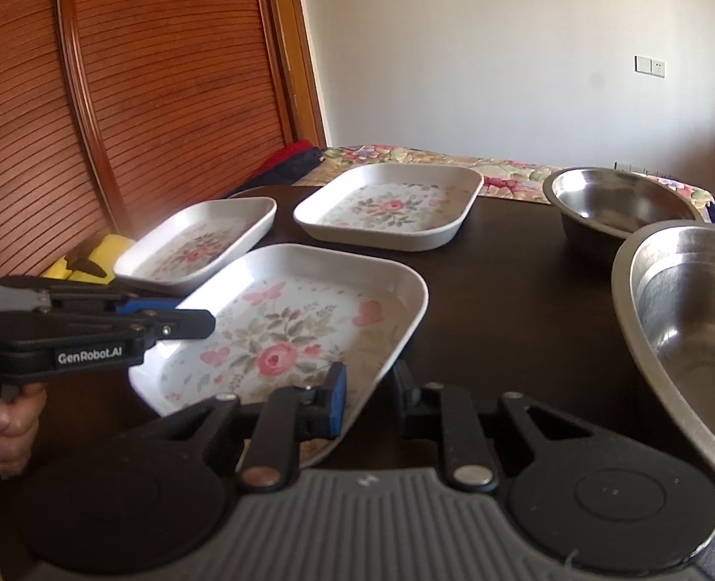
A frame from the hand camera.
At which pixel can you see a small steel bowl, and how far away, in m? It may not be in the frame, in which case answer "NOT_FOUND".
column 615, row 205, 0.2 metres
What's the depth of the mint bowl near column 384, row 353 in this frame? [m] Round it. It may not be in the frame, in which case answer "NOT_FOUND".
NOT_FOUND
